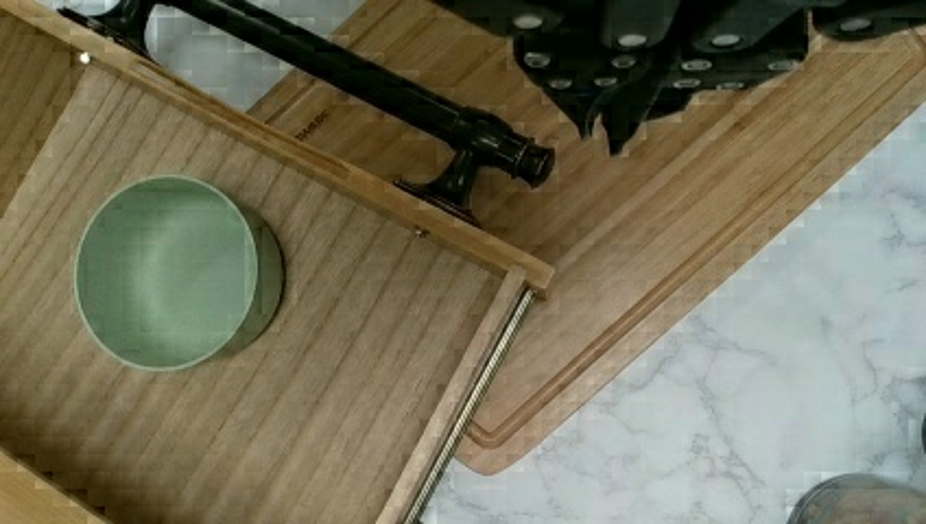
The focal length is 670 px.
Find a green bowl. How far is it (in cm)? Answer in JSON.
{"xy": [173, 269], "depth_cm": 43.2}
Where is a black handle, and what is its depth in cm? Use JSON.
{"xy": [361, 92], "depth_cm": 38.5}
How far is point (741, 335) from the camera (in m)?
0.419
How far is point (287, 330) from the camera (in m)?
0.428
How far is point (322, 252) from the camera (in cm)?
43.0
